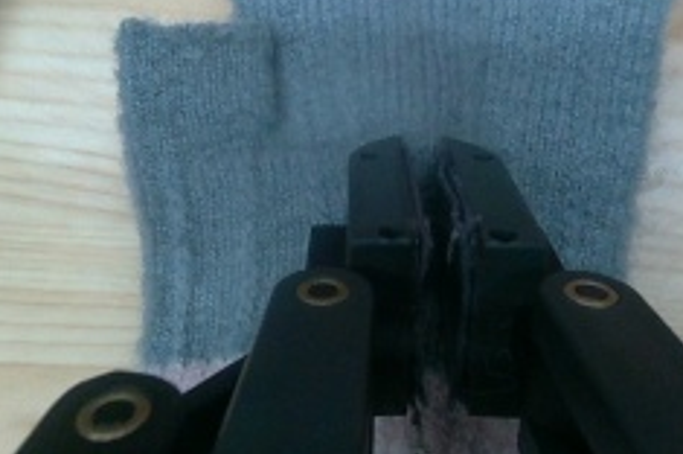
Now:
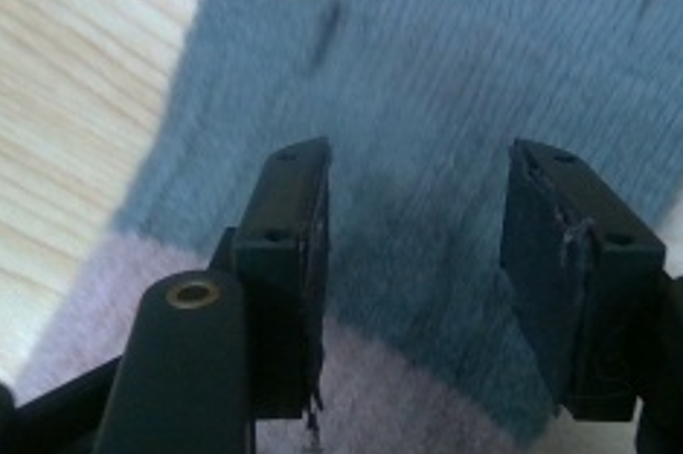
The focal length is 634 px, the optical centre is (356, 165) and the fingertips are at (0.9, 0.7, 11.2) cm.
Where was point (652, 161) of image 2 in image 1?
[619, 72]
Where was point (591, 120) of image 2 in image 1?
[546, 53]
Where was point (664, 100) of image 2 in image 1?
[609, 5]
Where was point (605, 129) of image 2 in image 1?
[563, 57]
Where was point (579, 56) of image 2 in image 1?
out of view
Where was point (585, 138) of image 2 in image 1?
[546, 74]
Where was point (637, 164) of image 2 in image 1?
[606, 80]
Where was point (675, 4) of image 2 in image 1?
out of view
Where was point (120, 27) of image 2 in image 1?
[100, 142]
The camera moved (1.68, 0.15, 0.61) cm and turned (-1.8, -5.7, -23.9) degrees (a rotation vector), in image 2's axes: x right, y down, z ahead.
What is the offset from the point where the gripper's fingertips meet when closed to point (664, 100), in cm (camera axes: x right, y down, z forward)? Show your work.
Same point in image 1: (609, 5)
Lens distortion: small
With the camera's turn undone = (609, 5) rotated by (1.8, 5.7, 23.9) degrees = (736, 112)
Shift in x = 736 − 664 = 72 px
Pixels from centre = 736 − 356 = 380 px
Depth = (focal length × move right − pixels from centre × move ahead) / shift = (634 × 1.68 − 380 × 0.61) / 72 = (1065.12 − 231.8) / 72 = 833.32 / 72 = 11.6 cm
Right of the camera = (x − centre x) × depth / focal length = (664 − 356) × 11.6 / 634 = 5.6 cm
Down from the camera = (y − centre y) × depth / focal length = (100 − 165) × 11.6 / 634 = -1.2 cm
Offset = (right, down, depth) − fingertips = (5.6, -1.2, 11.6) − (0.9, 0.7, 11.2) = (4.7, -1.9, 0.4) cm
Between the fingers? maybe
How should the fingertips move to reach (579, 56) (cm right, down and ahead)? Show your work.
Same point in image 1: out of view, so can't triangulate
Depth by eye ≈ 11.5 cm
Right of the camera = (x − centre x) × depth / focal length = (579 − 356) × 11.5 / 634 = 4.0 cm
Down from the camera = (y − centre y) × depth / focal length = (56 − 165) × 11.5 / 634 = -2.0 cm
Offset = (right, down, depth) − fingertips = (4.0, -2.0, 11.5) − (0.9, 0.7, 11.2) = (3.1, -2.7, 0.3) cm
Between the fingers? no
